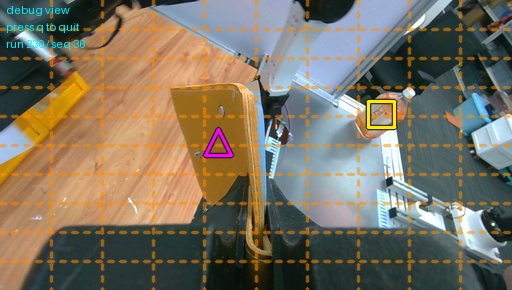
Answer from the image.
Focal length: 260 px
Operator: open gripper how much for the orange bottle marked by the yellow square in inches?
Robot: 4.3 in
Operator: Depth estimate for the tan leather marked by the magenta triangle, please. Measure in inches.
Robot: 5.9 in
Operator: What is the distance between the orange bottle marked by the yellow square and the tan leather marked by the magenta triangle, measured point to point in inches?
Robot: 30.9 in
